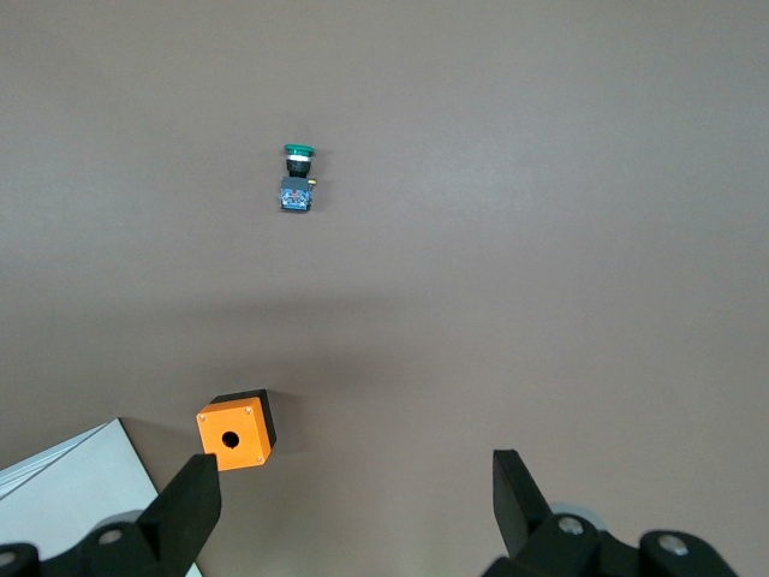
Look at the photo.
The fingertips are 0.45 meters off the table.
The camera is 0.61 meters above the table.
